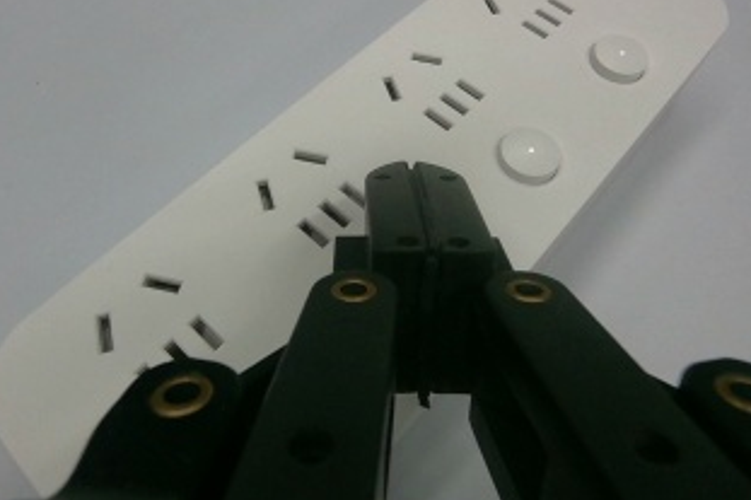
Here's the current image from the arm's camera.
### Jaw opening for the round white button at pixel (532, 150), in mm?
Looks like 15 mm.

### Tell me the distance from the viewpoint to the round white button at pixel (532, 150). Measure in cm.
That's 12.3 cm.

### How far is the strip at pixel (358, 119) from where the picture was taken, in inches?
Roughly 5.0 in.

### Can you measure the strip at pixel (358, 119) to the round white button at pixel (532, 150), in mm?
Close to 42 mm.

